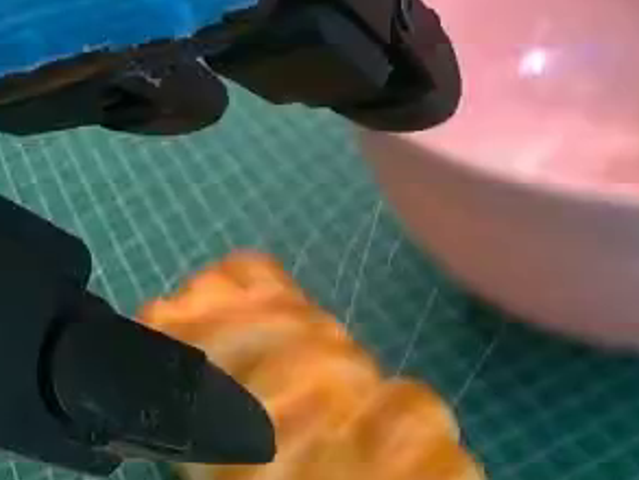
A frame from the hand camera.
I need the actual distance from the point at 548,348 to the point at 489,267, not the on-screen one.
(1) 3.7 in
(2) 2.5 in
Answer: 2
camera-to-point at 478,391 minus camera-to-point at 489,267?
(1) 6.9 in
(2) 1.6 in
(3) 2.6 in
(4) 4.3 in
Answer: 2
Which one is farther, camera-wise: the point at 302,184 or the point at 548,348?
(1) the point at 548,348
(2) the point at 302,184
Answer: 2
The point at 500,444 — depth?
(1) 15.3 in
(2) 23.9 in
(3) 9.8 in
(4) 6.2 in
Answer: 3
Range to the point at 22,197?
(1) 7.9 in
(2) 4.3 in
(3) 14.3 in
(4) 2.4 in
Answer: 3
